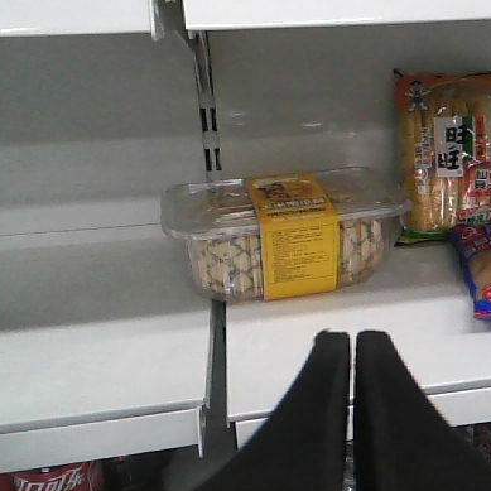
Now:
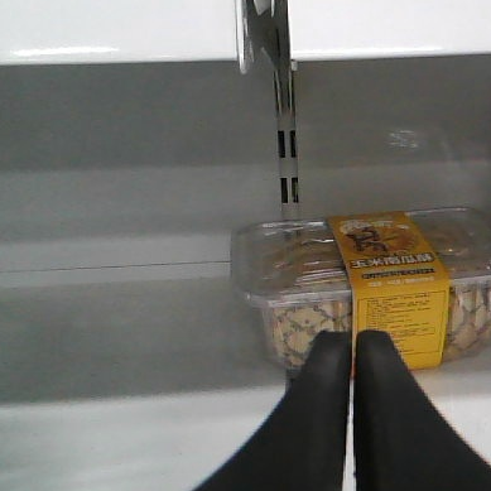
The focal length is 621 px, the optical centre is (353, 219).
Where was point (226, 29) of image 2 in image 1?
[141, 12]
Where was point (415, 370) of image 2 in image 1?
[316, 293]
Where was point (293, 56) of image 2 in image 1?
[190, 30]
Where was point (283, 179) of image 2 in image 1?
[206, 150]
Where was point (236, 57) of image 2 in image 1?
[149, 30]
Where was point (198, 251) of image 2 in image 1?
[134, 216]
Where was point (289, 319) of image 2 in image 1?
[211, 253]
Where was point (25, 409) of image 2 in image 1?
out of view
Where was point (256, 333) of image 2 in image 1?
[186, 275]
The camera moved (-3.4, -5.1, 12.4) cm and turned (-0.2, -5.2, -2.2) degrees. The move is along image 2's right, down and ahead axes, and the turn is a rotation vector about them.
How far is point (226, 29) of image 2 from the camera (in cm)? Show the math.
In image 1: (141, 12)
Lens distortion: small
Corrected for the turn = (141, 12) rotated by (0.2, 5.2, 2.2) degrees = (210, 8)
Parallax in y = 8 − 29 = -21 px
Pixels from centre = 8 − 219 = -211 px
Depth = (focal length × move down − pixels from centre × move ahead) ÷ parallax = (621 × (-5.1) − (-211) × 12.4) ÷ (-21) = (-3167.1 − (-2616.4)) ÷ (-21) = -550.7 ÷ (-21) = 26.2 cm
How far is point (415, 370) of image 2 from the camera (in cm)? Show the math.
In image 1: (316, 293)
Lens distortion: small
Corrected for the turn = (316, 293) rotated by (0.2, 5.2, 2.2) degrees = (370, 290)
Parallax in y = 290 − 370 = -80 px
Pixels from centre = 290 − 219 = 71 px
Depth = (focal length × move down − pixels from centre × move ahead) ÷ parallax = (621 × (-5.1) − 71 × 12.4) ÷ (-80) = (-3167.1 − 880.4) ÷ (-80) = -4047.5 ÷ (-80) = 50.6 cm
